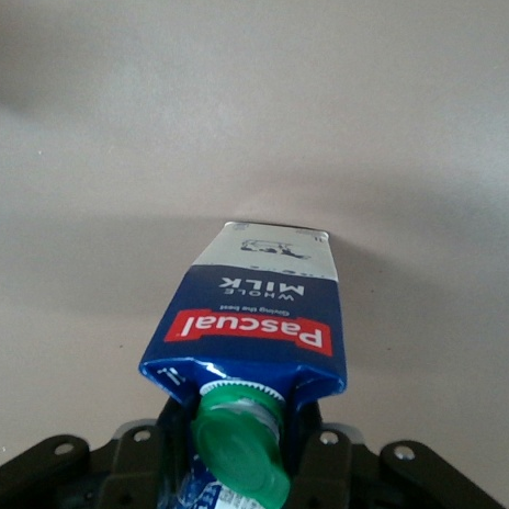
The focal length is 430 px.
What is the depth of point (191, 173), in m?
0.312
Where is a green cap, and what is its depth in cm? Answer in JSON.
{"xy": [236, 445], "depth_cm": 12.8}
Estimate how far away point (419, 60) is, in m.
0.287
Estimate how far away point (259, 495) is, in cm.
12.8
